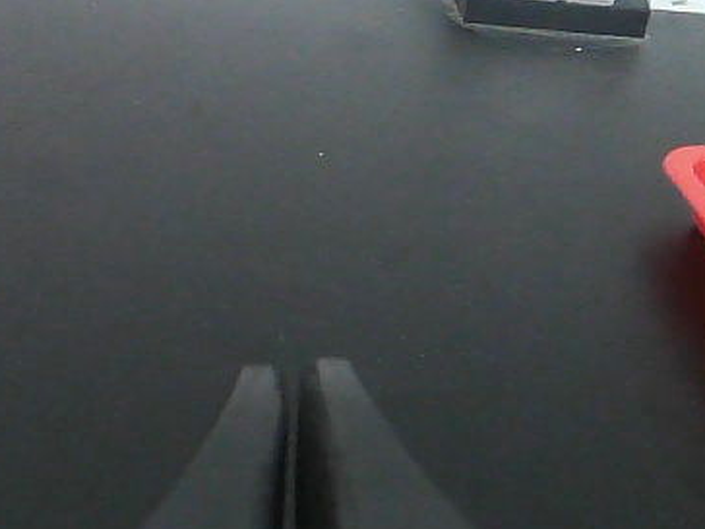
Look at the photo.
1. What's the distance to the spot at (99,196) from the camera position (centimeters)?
46.3
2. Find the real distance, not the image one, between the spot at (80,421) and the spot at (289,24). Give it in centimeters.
45.4
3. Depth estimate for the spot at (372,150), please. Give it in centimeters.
54.7
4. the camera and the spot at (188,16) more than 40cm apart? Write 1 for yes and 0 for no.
1
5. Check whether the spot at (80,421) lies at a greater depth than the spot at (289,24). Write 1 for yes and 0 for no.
0
